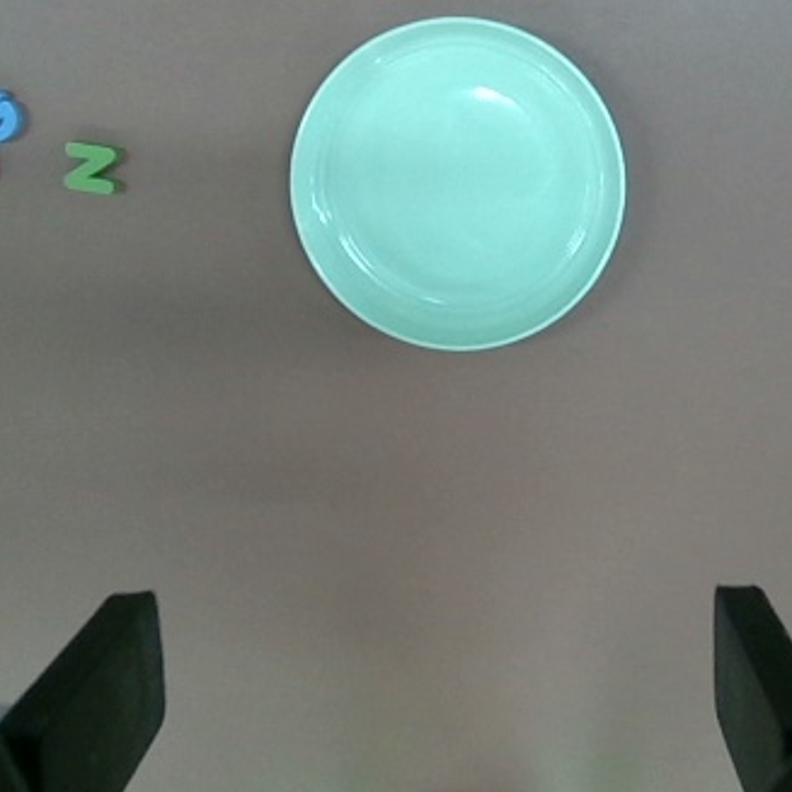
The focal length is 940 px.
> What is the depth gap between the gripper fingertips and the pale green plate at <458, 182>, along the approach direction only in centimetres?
42.2
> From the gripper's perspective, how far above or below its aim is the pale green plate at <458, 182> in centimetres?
up 6.0
